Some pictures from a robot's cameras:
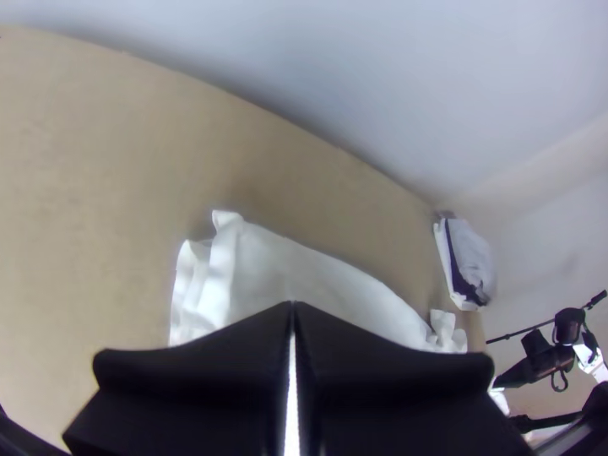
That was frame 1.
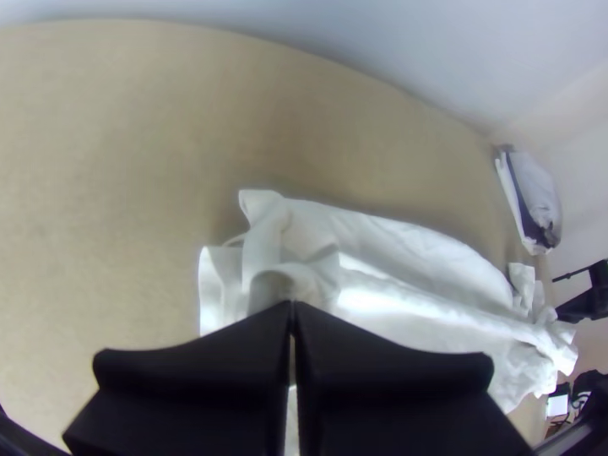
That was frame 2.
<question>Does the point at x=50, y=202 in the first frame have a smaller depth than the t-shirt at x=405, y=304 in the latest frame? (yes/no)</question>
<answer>Yes.</answer>
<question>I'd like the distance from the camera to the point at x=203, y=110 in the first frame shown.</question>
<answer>285 millimetres.</answer>
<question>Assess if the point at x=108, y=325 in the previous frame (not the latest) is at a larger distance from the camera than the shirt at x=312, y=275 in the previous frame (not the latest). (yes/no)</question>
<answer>No.</answer>
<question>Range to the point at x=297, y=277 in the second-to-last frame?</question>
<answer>271 millimetres.</answer>
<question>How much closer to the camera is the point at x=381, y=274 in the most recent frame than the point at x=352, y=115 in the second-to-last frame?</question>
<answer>466 millimetres.</answer>
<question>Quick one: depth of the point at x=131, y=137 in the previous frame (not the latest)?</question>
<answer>210 millimetres.</answer>
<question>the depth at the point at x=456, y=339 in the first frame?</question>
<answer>469 millimetres.</answer>
